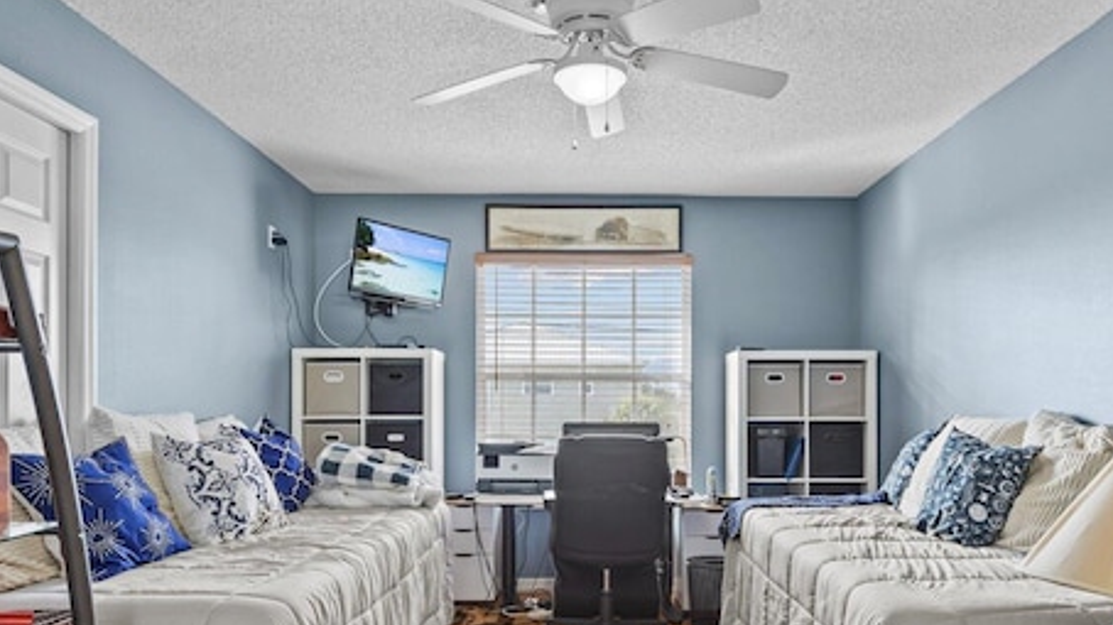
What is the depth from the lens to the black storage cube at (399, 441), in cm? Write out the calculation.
Edges: (364, 441), (424, 441)
Physical span parallel to the image plane ≈ 34.1 cm
Span in pixels = 424 - 364 = 60 px
Focal length ≈ 900 px
Depth = focal length · physical span / span in pixels = 900 · 34.1 / 60 = 511.5 cm
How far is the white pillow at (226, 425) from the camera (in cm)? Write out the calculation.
Edges: (196, 428), (248, 425)
Physical span parallel to the image plane ≈ 21.6 cm
Span in pixels = √((248 - 196)² + (428 - 425)²) = 52 px
Depth = focal length · physical span / span in pixels = 900 · 21.6 / 52 = 373.8 cm
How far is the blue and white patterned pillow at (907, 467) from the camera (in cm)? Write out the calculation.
Edges: (941, 423), (894, 506)
Physical span parallel to the image plane ≈ 42.2 cm
Span in pixels = √((941 - 894)² + (506 - 423)²) = 95 px
Depth = focal length · physical span / span in pixels = 900 · 42.2 / 95 = 399.8 cm
